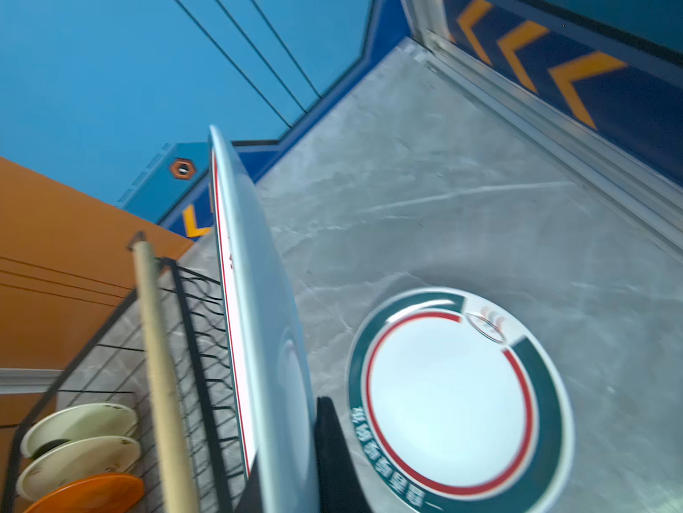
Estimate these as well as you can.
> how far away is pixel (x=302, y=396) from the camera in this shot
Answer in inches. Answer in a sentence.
The camera sees pixel (x=302, y=396) at a depth of 3.2 in.
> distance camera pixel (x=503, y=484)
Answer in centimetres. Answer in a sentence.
Pixel (x=503, y=484) appears at a camera distance of 24.1 cm.
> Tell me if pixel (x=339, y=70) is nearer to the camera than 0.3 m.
no
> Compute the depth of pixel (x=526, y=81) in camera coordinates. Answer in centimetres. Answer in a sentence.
In camera coordinates, pixel (x=526, y=81) has a depth of 39.5 cm.
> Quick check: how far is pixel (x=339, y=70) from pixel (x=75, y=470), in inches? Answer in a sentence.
Pixel (x=339, y=70) and pixel (x=75, y=470) are 29.9 in apart.
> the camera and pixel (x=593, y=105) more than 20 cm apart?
yes
